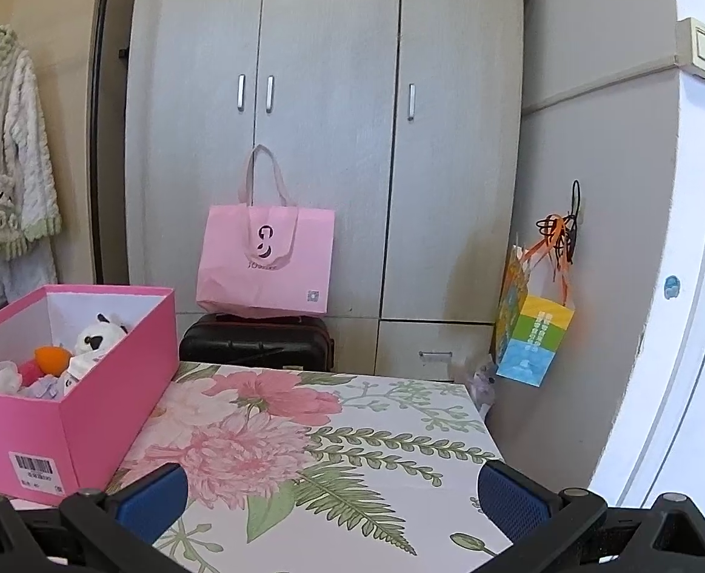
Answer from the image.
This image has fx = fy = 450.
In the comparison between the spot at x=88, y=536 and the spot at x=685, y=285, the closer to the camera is the spot at x=88, y=536.
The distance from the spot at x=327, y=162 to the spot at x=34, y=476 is 98.9 cm.
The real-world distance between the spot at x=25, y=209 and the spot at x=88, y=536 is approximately 130.3 cm.
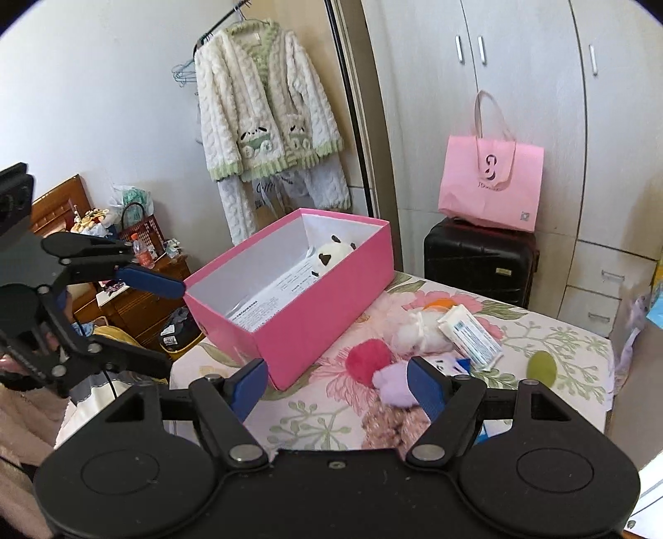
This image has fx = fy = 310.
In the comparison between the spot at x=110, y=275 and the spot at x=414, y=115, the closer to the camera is the spot at x=110, y=275.
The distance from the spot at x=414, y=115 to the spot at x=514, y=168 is 39.7 cm.
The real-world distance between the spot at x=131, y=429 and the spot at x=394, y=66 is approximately 114.4 cm.
